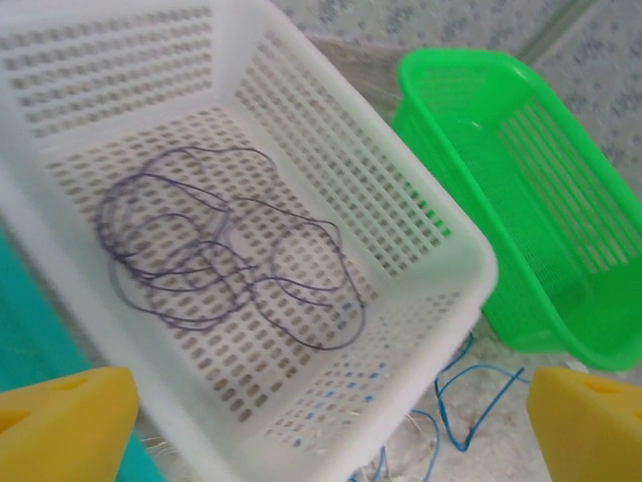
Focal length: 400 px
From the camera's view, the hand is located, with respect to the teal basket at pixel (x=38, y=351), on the right.
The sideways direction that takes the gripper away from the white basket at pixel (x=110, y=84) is right.
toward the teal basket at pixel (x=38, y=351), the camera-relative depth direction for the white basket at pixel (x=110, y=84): closer
